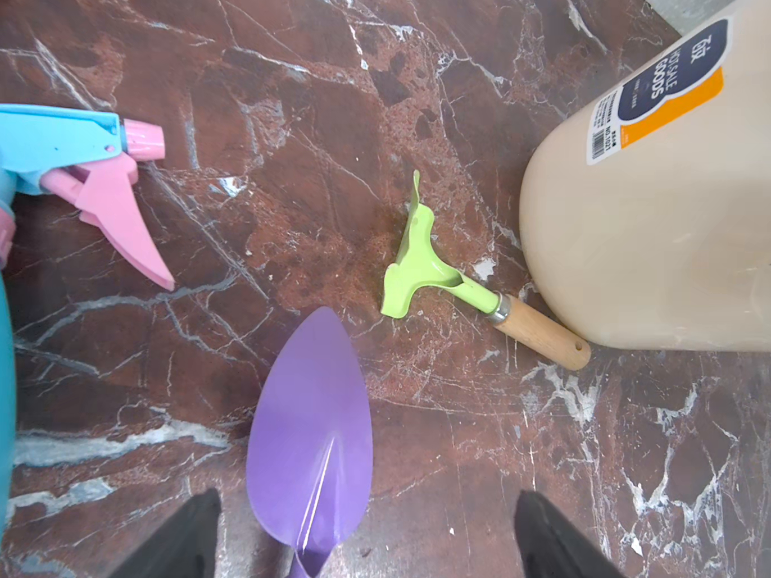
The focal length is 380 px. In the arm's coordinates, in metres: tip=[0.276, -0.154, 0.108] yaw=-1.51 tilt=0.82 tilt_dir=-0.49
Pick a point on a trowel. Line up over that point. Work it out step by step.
Trowel: at (309, 431)
Spot straight below the gripper: (281, 461)
Gap right in the picture ≈ 0.013 m
Gap up in the picture ≈ 0.010 m
Picture right, in the arm's axes = (cos(yaw), sin(yaw)) = (cos(-1.51), sin(-1.51)) = (0.061, -0.998)
Picture up, in the arm's axes = (-sin(yaw), cos(yaw)) = (0.998, 0.061)
Move = gap right × picture right + gap up × picture up = 0.013 × (0.061, -0.998) + 0.010 × (0.998, 0.061) = (0.011, -0.012) m
Target = tip + move = (0.276, -0.154) + (0.011, -0.012) = (0.287, -0.166) m
Distance to move = √(0.011² + (-0.012)²) = 0.016 m
Lined up before the move (within 0.02 m)? 0.016 < 0.02, so yes
